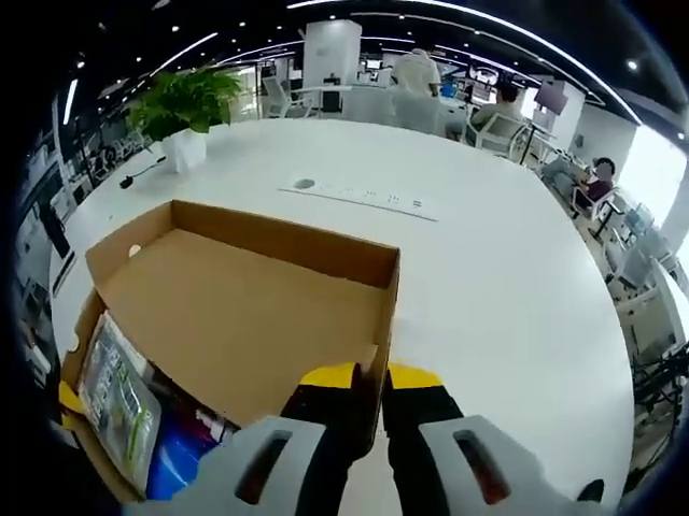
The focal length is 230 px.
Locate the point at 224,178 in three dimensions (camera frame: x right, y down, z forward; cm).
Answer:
(-32.1, -19.7, 43.4)

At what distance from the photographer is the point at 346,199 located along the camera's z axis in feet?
1.251

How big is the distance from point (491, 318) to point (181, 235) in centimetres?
40.2

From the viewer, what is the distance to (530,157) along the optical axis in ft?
8.835

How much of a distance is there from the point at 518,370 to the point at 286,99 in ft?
9.264

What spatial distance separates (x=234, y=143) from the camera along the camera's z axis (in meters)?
0.629

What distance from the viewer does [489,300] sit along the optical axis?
255 millimetres

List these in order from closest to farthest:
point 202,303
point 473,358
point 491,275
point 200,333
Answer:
point 200,333
point 202,303
point 473,358
point 491,275

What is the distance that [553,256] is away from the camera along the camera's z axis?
33.2 cm

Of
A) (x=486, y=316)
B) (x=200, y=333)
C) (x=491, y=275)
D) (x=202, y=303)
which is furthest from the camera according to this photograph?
(x=491, y=275)

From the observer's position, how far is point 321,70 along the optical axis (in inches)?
141.11

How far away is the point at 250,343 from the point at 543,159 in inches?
161.35

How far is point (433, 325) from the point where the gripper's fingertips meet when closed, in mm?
122

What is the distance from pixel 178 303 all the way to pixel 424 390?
0.200 metres

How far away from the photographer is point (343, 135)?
0.655 m

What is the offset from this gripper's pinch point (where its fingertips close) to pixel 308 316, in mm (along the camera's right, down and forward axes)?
(-51, -16, 34)

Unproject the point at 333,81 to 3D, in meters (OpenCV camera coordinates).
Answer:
(-0.632, -3.996, 3.773)

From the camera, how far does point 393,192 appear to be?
16.10 inches

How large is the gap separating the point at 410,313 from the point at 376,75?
18.491 feet

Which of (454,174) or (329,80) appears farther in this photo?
(329,80)

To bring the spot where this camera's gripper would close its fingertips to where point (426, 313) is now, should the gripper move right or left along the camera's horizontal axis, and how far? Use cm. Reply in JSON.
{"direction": "right", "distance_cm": 6.0}

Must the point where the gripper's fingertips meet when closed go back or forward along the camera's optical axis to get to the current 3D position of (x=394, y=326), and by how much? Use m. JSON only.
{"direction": "forward", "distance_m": 0.100}

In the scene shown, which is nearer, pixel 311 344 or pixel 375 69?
pixel 311 344

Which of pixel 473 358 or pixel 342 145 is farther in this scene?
pixel 342 145

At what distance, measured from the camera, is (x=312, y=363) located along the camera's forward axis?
0.425ft

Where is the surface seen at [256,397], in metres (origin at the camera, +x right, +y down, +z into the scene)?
(-0.061, 0.078, 0.105)

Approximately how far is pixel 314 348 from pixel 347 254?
85 mm
